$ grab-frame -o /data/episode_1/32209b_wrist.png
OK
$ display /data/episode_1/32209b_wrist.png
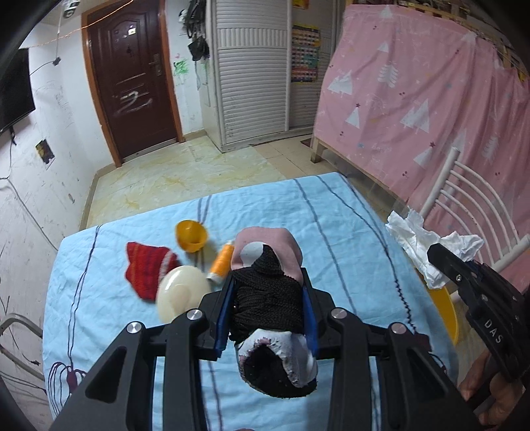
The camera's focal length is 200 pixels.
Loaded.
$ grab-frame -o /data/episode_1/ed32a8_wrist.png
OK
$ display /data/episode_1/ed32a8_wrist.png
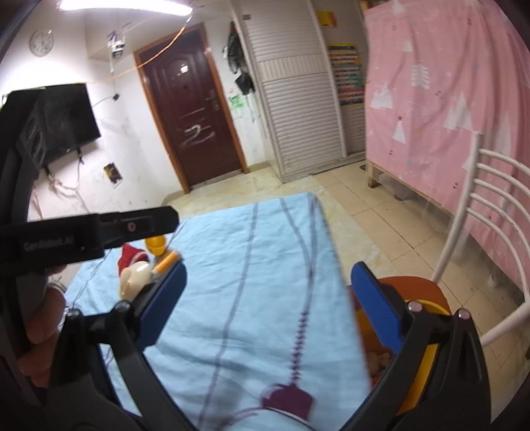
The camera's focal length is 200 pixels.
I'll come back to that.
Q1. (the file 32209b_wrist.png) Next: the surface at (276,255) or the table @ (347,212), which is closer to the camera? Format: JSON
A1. {"estimate": "surface at (276,255)"}

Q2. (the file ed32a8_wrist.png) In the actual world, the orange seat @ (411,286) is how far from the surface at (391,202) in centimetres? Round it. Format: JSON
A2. {"estimate_cm": 113}

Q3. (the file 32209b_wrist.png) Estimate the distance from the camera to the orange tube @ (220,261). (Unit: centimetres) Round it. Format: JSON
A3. {"estimate_cm": 23}

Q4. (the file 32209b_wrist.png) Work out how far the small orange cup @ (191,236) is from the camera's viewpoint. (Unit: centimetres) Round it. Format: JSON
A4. {"estimate_cm": 25}

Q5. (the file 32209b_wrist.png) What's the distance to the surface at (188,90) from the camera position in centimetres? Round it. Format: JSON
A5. {"estimate_cm": 175}

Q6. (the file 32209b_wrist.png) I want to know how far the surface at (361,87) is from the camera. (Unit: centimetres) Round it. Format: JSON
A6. {"estimate_cm": 104}

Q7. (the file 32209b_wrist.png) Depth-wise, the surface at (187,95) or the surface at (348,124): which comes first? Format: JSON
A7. {"estimate": "surface at (348,124)"}

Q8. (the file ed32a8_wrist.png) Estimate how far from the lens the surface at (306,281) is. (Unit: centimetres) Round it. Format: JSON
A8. {"estimate_cm": 22}

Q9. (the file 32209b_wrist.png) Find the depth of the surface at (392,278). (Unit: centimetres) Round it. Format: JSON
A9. {"estimate_cm": 23}

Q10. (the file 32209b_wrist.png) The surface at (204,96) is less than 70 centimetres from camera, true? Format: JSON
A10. {"estimate": false}

